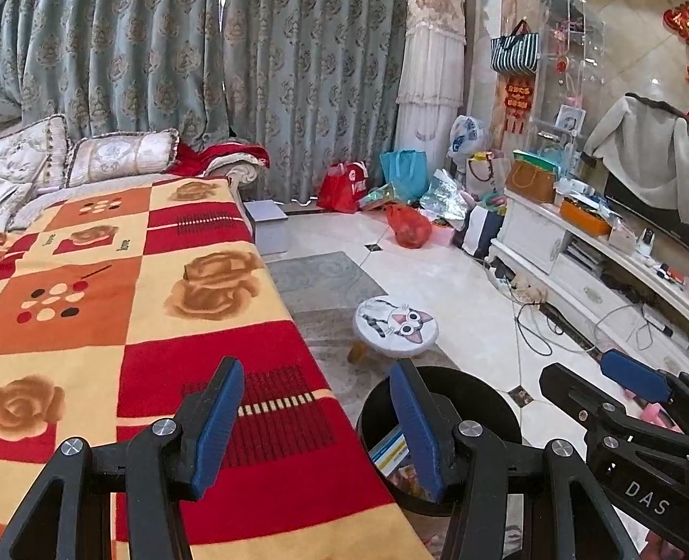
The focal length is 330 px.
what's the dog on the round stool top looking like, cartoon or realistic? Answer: It's a cartoon cat on the stool top, not a dog.
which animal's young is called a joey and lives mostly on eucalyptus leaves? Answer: the koala
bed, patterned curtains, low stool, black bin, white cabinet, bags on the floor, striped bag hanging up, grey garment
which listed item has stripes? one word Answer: bag
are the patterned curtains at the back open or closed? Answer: mostly closed
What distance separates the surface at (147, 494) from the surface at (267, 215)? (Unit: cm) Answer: Estimated: 160 cm.
